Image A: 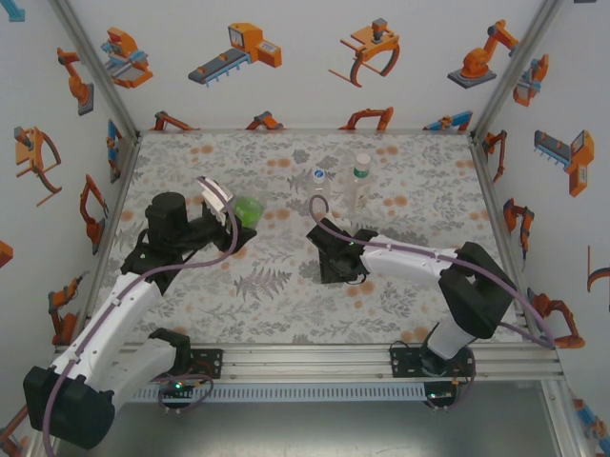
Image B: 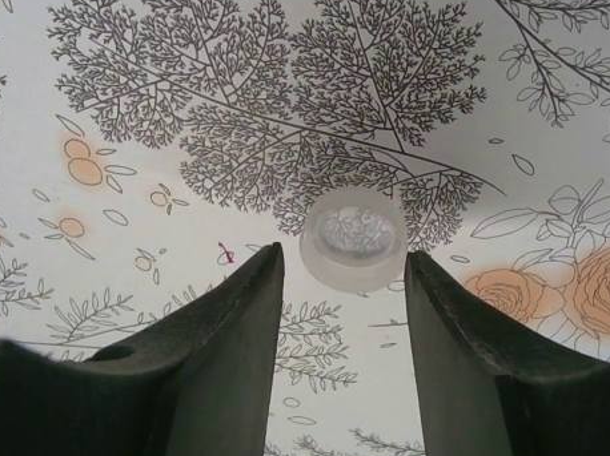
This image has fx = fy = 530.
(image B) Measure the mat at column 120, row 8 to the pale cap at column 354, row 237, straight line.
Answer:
0.095 meters
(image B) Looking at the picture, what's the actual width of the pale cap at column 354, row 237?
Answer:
0.034 meters
